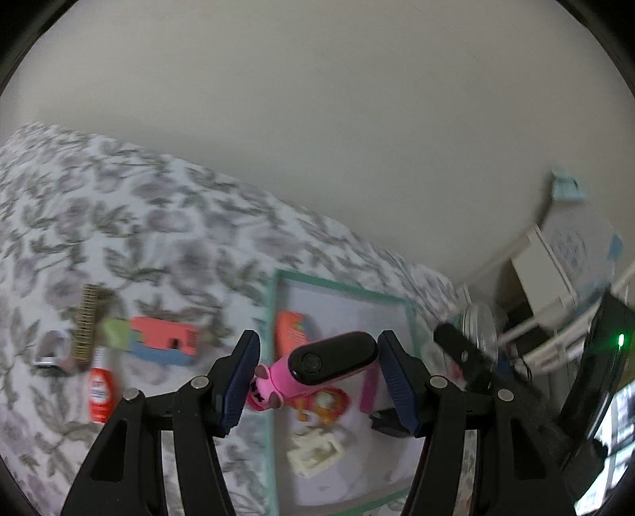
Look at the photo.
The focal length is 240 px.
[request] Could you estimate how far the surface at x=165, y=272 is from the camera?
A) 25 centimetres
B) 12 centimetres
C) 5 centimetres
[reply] A) 25 centimetres
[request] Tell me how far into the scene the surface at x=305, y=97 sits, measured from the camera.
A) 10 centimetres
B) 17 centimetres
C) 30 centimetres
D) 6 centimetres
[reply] C) 30 centimetres
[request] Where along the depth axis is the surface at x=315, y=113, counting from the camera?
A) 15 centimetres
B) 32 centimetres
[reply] B) 32 centimetres
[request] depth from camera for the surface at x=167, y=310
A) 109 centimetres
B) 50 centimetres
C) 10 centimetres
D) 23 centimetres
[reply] D) 23 centimetres
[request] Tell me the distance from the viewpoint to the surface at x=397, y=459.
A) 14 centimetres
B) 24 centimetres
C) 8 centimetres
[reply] B) 24 centimetres
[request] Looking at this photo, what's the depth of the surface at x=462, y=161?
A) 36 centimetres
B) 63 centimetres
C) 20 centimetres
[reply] A) 36 centimetres
